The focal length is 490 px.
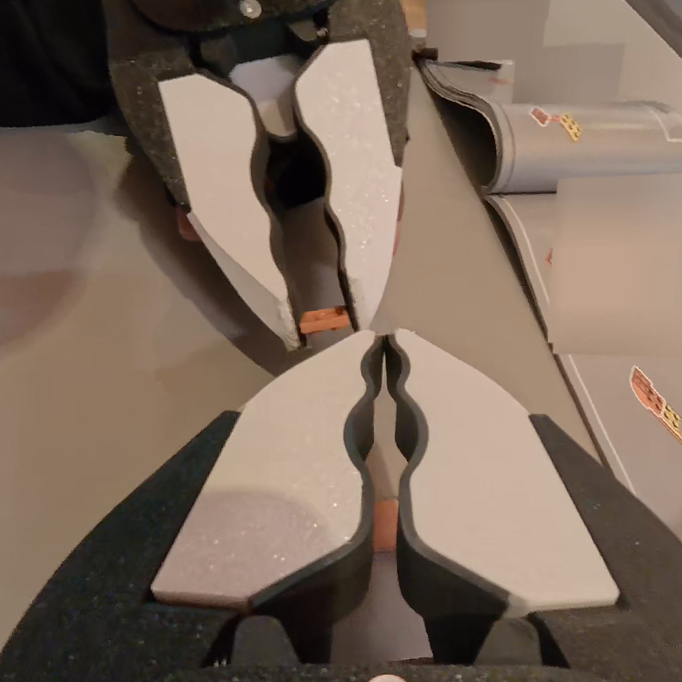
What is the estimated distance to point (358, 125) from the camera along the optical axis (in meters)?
0.162

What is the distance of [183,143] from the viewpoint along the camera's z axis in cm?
16.4

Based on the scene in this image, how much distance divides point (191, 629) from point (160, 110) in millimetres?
154

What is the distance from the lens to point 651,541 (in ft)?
0.216

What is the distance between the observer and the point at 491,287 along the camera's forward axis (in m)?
0.242

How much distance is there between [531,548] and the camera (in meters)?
0.066

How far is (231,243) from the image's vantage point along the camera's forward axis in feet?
0.537

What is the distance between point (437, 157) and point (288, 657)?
28.8cm

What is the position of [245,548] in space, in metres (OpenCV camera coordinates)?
(-0.013, 0.030, 0.069)

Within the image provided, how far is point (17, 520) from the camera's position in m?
0.166

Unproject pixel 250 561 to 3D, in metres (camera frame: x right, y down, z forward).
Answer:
(-0.012, 0.031, 0.068)

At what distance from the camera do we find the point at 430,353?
0.370ft

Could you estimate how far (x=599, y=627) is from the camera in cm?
5.6

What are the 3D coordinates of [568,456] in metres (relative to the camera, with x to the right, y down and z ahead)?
(0.040, 0.021, 0.081)
